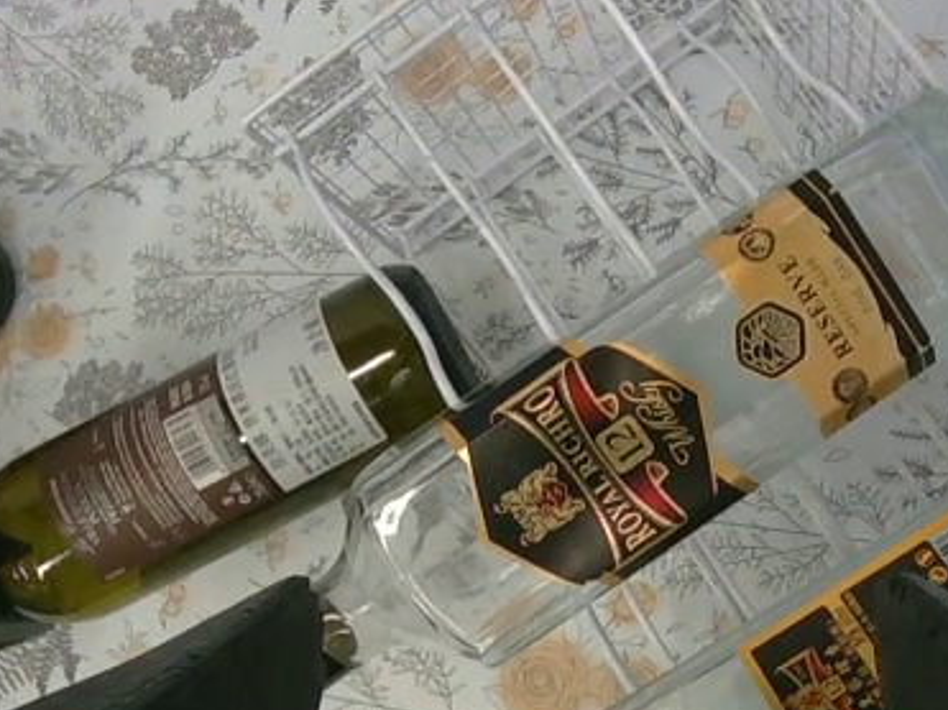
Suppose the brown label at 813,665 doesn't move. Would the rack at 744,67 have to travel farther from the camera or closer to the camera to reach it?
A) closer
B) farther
A
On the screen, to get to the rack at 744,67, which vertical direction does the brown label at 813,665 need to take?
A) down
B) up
B
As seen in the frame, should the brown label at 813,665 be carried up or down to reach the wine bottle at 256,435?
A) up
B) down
A
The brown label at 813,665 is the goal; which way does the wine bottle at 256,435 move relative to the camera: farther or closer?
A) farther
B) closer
B
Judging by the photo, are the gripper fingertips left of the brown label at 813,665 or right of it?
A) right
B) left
B
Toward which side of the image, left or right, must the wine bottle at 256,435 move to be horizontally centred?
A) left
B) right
B
